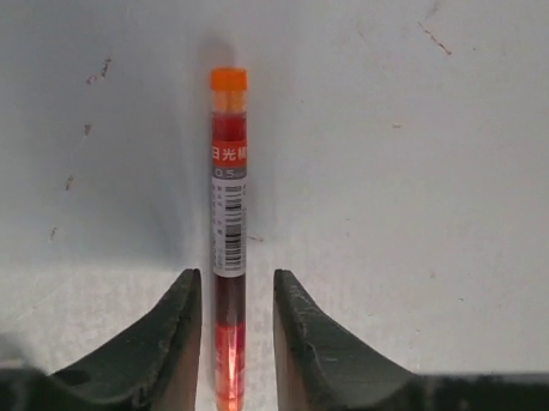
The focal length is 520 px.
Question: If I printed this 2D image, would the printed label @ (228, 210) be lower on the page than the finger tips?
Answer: no

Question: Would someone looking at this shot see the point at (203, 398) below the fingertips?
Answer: yes

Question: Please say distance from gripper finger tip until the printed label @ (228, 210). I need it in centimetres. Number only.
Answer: 2.1

